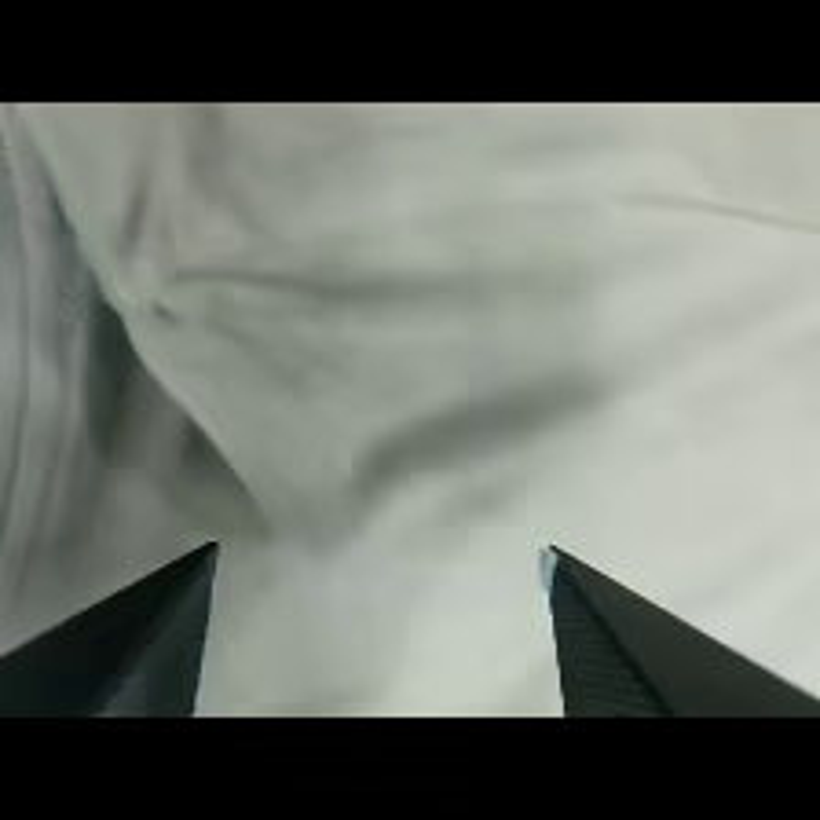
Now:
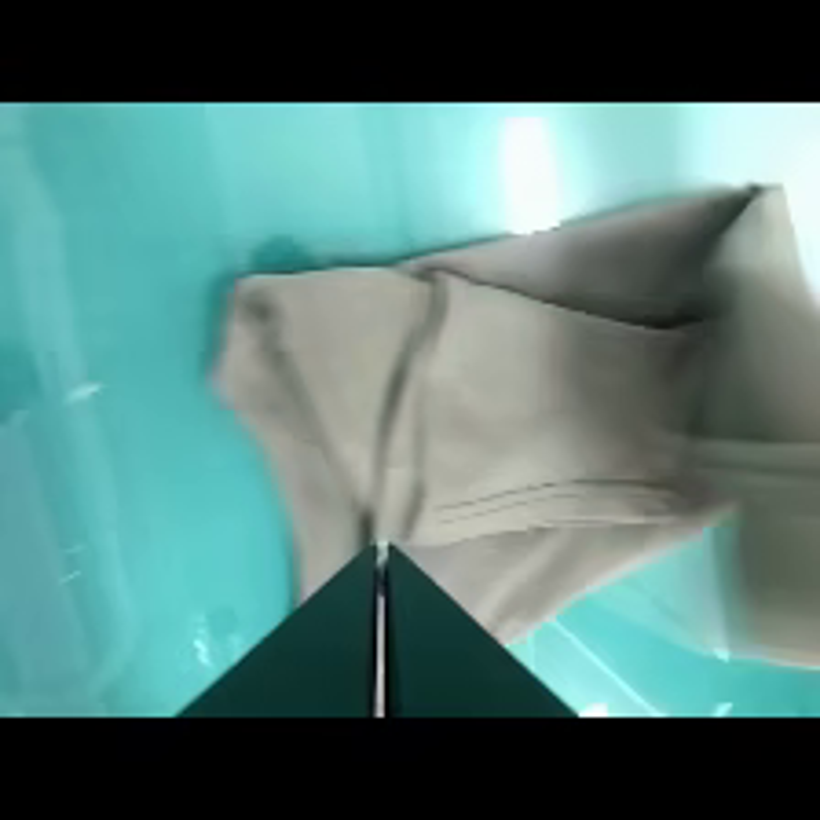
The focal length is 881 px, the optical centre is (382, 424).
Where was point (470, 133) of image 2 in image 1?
out of view
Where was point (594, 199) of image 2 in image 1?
out of view
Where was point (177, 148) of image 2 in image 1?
out of view
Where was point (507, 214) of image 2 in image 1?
out of view
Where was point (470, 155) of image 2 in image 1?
out of view
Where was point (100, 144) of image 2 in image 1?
out of view
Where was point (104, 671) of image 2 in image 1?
out of view
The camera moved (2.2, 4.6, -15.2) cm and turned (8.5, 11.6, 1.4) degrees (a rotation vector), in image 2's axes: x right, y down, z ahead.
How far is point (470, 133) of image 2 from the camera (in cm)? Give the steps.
Same point in image 1: out of view, so can't triangulate
Estimated depth: about 38.4 cm
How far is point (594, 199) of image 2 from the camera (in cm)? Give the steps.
Same point in image 1: out of view, so can't triangulate
Estimated depth: about 42.6 cm
